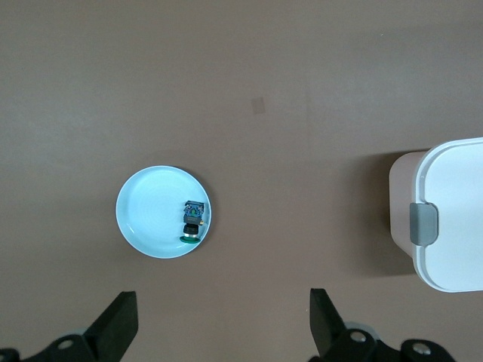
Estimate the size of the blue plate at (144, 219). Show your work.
True size ≈ 18.6 cm
Opposite edges: (115, 212), (211, 212)
Size in pixels = 211 − 115 = 96 px
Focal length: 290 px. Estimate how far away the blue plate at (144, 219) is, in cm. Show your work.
Distance = focal length × true size ÷ size in pixels = 290 × 18.6 ÷ 96 = 56.2 cm
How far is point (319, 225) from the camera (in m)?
0.59
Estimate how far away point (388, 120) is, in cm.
56.5
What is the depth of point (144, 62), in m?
0.55
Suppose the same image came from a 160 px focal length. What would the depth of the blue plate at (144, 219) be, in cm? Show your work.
Distance = focal length × true size ÷ size in pixels = 160 × 18.6 ÷ 96 = 31.0 cm
